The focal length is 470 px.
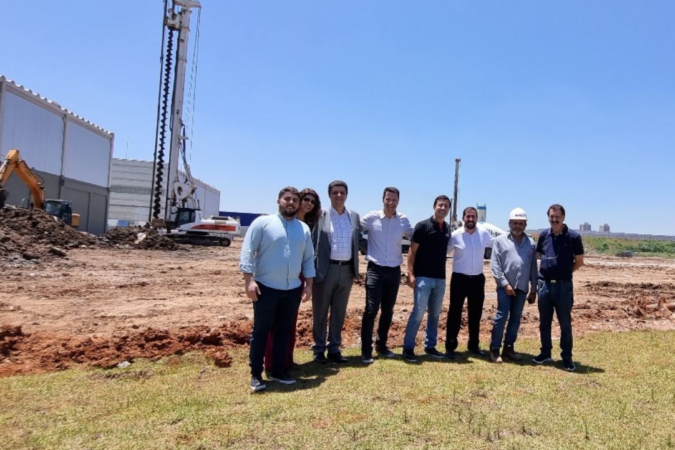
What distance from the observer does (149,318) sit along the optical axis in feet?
25.3

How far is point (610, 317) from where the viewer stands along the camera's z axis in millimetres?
9005

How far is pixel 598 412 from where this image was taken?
12.2 ft

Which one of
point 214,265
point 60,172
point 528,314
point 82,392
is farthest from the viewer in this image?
point 60,172

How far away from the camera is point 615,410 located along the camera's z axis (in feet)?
12.4

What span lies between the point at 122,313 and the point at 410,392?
19.5ft

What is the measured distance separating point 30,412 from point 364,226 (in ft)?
11.6

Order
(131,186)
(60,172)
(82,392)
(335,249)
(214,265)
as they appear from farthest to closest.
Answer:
(131,186) → (60,172) → (214,265) → (335,249) → (82,392)

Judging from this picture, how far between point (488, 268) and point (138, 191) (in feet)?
149

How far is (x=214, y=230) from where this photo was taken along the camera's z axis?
92.8 feet

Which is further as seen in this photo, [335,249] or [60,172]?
[60,172]

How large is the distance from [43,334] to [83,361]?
1.60 m

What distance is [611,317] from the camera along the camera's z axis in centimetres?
895

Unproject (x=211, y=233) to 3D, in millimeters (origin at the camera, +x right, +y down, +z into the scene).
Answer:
(-7586, 498, 28251)

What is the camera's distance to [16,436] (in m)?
3.09

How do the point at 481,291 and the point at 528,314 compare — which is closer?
the point at 481,291

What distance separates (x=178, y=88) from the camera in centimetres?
2660

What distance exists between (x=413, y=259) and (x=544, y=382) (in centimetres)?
178

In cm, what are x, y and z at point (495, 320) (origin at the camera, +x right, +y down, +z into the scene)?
(185, 112, 560)

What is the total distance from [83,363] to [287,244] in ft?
8.66

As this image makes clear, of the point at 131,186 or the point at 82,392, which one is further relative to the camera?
the point at 131,186

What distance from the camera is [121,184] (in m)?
54.0

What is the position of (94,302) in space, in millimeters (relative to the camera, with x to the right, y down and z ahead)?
(-4681, 1492, 8935)
